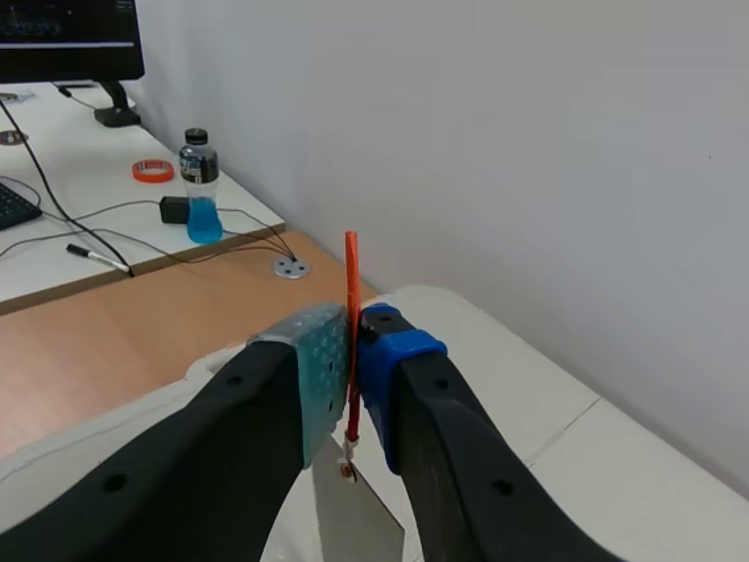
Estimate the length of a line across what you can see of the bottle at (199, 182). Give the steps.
Physical size: about 22.7 cm
Opposite edges: (197, 128), (203, 242)
Size in the image = sqrt((203 - 197)^2 + (242 - 128)^2) = 114 px
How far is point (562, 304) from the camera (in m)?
0.735
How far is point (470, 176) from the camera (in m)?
0.767
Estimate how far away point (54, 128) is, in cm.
133.2
